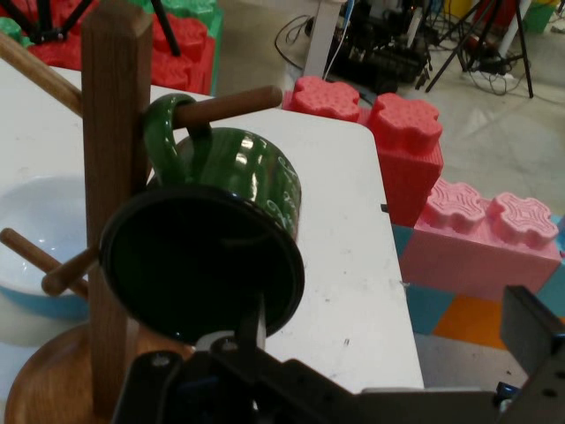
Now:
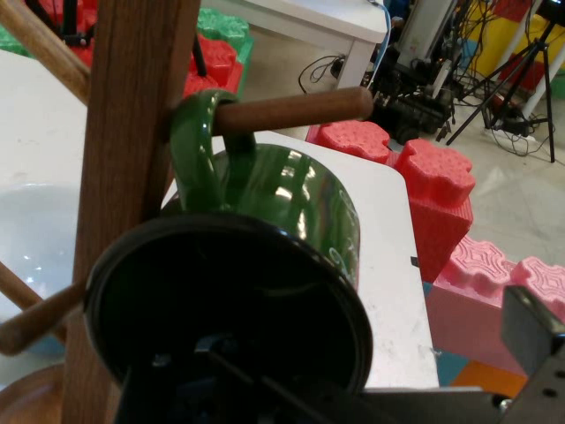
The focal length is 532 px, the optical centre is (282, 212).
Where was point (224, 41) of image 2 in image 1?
[194, 18]
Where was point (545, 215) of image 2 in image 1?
[526, 151]
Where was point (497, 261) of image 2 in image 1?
[472, 200]
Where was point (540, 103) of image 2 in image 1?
[515, 40]
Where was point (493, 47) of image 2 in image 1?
out of view
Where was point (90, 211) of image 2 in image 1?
[93, 193]
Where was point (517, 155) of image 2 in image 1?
[496, 95]
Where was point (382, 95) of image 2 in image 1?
[358, 50]
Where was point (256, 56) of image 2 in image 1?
[229, 24]
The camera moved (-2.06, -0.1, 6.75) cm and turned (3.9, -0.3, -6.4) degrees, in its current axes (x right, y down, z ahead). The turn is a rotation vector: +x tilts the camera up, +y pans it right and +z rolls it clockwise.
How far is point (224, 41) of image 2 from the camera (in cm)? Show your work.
In image 1: (194, 18)
Lens distortion: small
With the camera's turn undone = (194, 18) rotated by (-3.9, 0.3, 6.4) degrees = (218, 50)
Disparity in y = 50 - 41 = 9 px, too small to triangulate
Depth by eye ≈ 110.7 cm
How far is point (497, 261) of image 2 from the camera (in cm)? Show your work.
In image 1: (472, 200)
Lens distortion: small
With the camera's turn undone = (472, 200) rotated by (-3.9, 0.3, 6.4) degrees = (474, 258)
Disparity in x = 474 - 497 = -23 px
Pixels from centre = 474 - 282 = 192 px
Depth = (focal length × move right - pixels from centre × move ahead) / disparity = (532 × (-2.06) - 192 × 6.75) / (-23) = (-1095.92 - 1296) / (-23) = -2391.92 / (-23) = 104.0 cm
